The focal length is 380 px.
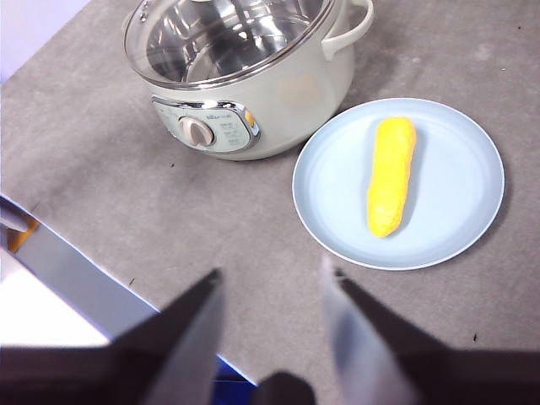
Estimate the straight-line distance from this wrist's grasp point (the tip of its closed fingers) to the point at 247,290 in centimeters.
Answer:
26.4

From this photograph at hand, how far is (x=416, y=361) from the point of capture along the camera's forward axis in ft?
0.221

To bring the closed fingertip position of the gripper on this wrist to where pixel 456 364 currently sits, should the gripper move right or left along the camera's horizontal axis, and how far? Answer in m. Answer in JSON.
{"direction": "right", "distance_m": 0.026}

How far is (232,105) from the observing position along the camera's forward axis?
0.365 metres

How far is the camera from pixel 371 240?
0.372 m

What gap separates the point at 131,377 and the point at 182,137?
0.376m

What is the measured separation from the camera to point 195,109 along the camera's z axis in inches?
14.71

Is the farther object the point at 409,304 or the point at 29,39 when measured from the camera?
the point at 29,39

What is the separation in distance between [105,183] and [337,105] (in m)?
0.327

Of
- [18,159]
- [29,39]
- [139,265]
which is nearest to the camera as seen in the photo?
[139,265]

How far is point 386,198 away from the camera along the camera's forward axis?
1.168 feet

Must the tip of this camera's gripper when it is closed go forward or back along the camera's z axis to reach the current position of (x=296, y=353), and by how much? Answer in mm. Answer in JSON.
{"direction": "forward", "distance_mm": 212}

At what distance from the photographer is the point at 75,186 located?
53.2 cm

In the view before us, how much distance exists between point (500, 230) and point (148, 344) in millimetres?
354

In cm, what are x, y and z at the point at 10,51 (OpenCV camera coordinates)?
(-50.7, -28.7, 72.2)

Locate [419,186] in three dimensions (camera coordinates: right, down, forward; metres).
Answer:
(0.144, -0.015, 0.385)

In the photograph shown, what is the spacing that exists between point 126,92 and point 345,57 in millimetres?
374

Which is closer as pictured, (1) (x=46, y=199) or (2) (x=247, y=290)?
(2) (x=247, y=290)

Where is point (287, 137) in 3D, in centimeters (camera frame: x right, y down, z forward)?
(1.1, -7.0, 41.5)

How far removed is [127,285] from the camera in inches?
16.94

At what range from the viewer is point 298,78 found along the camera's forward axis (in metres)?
0.366

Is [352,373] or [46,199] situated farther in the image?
[46,199]

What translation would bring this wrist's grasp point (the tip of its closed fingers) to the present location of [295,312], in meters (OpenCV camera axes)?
(0.018, 0.080, 0.230)

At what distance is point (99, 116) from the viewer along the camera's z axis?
1.948ft

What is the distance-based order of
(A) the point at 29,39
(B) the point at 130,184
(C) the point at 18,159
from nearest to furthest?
(B) the point at 130,184, (C) the point at 18,159, (A) the point at 29,39

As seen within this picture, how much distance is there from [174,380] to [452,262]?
12.68 inches

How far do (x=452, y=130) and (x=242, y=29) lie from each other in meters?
0.288
